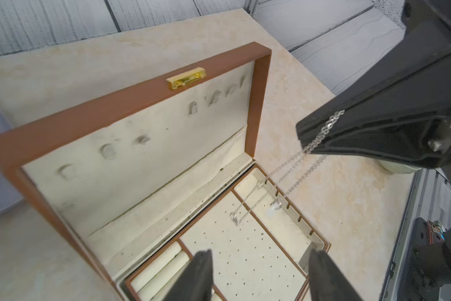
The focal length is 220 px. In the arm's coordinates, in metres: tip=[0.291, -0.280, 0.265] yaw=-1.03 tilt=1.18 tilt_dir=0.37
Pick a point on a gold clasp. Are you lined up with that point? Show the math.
Gold clasp: at (184, 79)
Going straight down, the gripper lands at: (182, 299)
Gap right in the image ~ -0.048 m
Gap up in the image ~ 0.120 m
Image right, in the arm's axes = (cos(yaw), sin(yaw)) = (cos(-1.03), sin(-1.03)) = (0.515, -0.857)
Image up, in the arm's axes = (-sin(yaw), cos(yaw)) = (0.857, 0.515)
Move = gap right * image right + gap up * image up = -0.048 * (0.515, -0.857) + 0.120 * (0.857, 0.515) = (0.078, 0.103) m
Target = tip + move = (0.291, -0.280) + (0.078, 0.103) = (0.369, -0.177) m
Length of the move = sqrt(0.078**2 + 0.103**2) = 0.129 m
Lined up (within 0.02 m)? 0.129 >= 0.02, so no
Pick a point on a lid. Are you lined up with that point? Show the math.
Lid: at (118, 166)
Going straight down, the gripper lands at: (182, 299)
Gap right in the image ~ -0.083 m
Gap up in the image ~ 0.071 m
Image right, in the arm's axes = (cos(yaw), sin(yaw)) = (cos(-1.03), sin(-1.03)) = (0.515, -0.857)
Image up, in the arm's axes = (-sin(yaw), cos(yaw)) = (0.857, 0.515)
Move = gap right * image right + gap up * image up = -0.083 * (0.515, -0.857) + 0.071 * (0.857, 0.515) = (0.018, 0.108) m
Target = tip + move = (0.291, -0.280) + (0.018, 0.108) = (0.309, -0.172) m
Length of the move = sqrt(0.018**2 + 0.108**2) = 0.109 m
Lined up (within 0.02 m)? 0.109 >= 0.02, so no
